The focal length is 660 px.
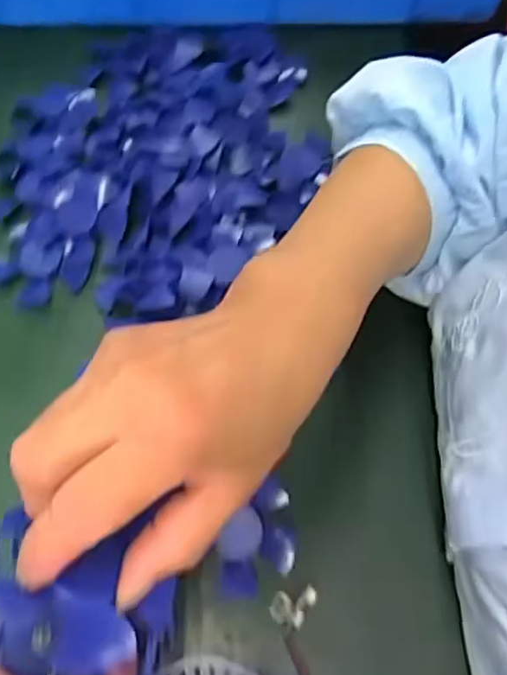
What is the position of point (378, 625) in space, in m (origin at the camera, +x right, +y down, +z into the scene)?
(0.080, 0.188, 0.448)

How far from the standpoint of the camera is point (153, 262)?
466 millimetres

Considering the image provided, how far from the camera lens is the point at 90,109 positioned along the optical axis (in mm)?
530

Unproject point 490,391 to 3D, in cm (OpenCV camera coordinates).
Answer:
(11.0, 2.4, 32.0)

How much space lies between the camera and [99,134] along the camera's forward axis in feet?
1.676

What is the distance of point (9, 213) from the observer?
0.490 meters

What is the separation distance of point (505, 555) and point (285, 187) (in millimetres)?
305

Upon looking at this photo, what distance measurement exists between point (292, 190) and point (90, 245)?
16.0cm

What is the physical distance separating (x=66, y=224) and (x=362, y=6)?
325mm

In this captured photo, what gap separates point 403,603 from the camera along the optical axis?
458 millimetres

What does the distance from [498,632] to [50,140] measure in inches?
17.85

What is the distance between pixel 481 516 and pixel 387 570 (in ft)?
0.567

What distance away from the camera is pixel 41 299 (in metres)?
0.471

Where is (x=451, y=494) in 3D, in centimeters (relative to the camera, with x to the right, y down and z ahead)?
(9.6, 7.7, 33.8)

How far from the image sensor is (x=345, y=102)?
0.386 metres

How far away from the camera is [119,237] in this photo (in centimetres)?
47.7

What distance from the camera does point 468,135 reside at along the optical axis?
354mm
